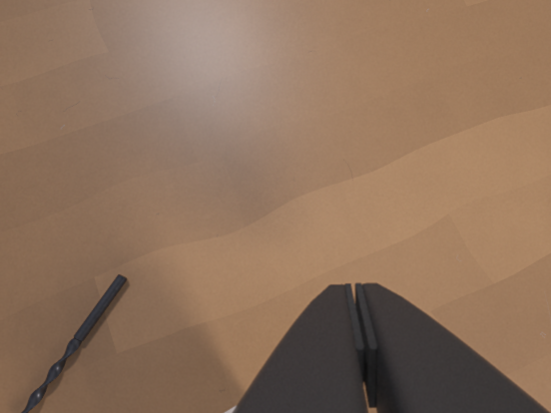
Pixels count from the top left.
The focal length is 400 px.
The forward distance from the fingertips along the gripper's axis to the spot at [256, 316] is 0.02 meters.
Taken left-right from the claw, the drill bit is located 0.09 meters to the left.
To line the gripper up with the spot at [256, 316], it should move 0.03 meters to the left and 0.02 meters down.
Aiming the end effector at the drill bit requires, in the camera image, a move down.
From where the picture was taken, the drill bit is about 0.13 meters away.
In image space, the end effector points at the spot at [130, 143] after moving up.
With respect to the gripper tips, the lateral displacement of the spot at [130, 143] is 0.08 meters to the left.
